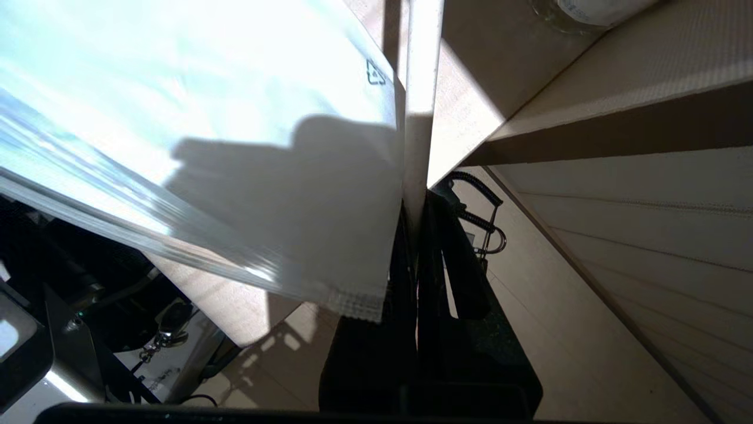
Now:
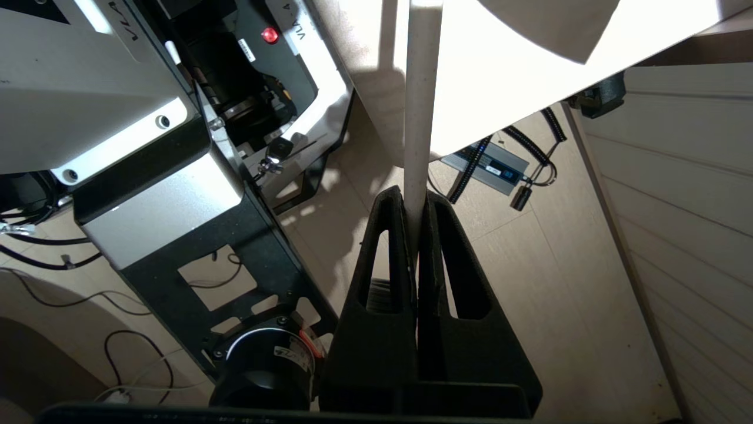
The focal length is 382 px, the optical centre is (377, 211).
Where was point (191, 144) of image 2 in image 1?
[32, 366]
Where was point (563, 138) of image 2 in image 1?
[500, 201]
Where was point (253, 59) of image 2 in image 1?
hidden
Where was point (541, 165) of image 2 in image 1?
[488, 232]
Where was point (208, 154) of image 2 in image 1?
[51, 371]
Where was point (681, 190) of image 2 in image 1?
[618, 228]
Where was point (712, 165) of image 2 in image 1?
[630, 201]
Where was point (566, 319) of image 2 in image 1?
[573, 380]
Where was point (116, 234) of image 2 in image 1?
out of view
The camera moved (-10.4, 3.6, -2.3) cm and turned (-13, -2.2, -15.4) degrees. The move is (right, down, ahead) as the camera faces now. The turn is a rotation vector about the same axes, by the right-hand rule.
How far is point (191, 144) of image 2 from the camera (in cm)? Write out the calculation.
In image 1: (32, 366)
Lens distortion: small
Corrected for the turn = (32, 366) rotated by (13, 2.2, 15.4) degrees = (54, 183)
Disparity in x = 54 - 191 = -137 px
Pixels from centre = 54 - 377 = -323 px
Depth = (focal length * move right - pixels from centre * move ahead) / disparity = (382 * (-10.4) - (-323) * (-2.3)) / (-137) = (-3972.8 - 742.9) / (-137) = -4715.7 / (-137) = 34.4 cm
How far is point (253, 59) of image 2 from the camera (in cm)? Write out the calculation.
In image 1: hidden, so can't triangulate
Estimated depth ~ 72.4 cm
